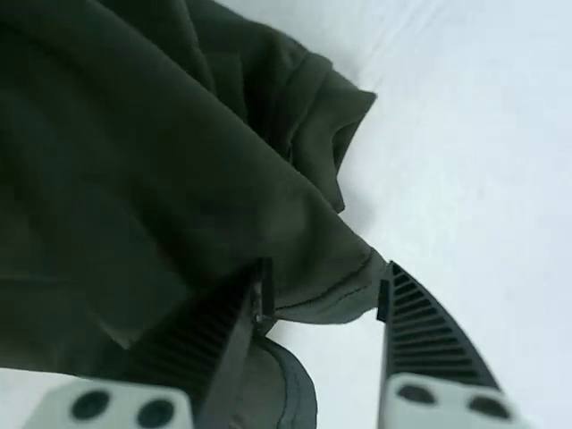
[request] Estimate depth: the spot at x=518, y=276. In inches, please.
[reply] ~6.7 inches
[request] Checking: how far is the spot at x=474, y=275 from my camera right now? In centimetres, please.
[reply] ~17.0 centimetres
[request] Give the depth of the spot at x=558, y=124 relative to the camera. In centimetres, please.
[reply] ~14.8 centimetres
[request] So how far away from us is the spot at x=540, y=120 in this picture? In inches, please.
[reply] ~5.8 inches
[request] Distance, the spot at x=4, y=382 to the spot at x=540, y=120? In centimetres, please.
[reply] ~24.4 centimetres
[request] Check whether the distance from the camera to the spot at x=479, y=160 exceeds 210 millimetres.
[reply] Nope
